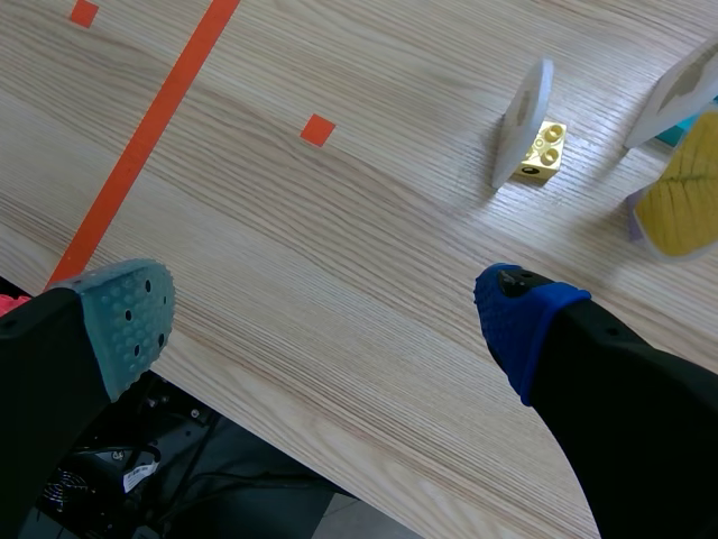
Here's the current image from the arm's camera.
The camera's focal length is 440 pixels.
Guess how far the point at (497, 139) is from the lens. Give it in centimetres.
31.1
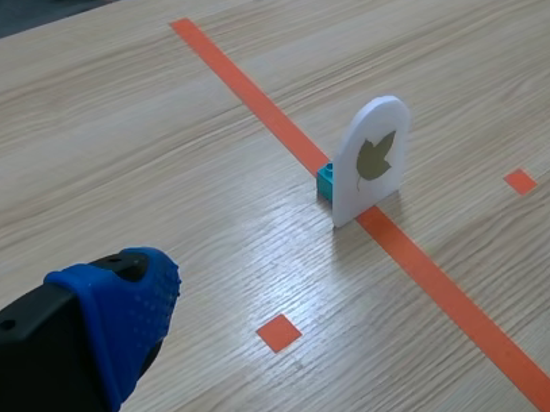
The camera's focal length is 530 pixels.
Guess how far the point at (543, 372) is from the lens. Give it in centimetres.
29.1
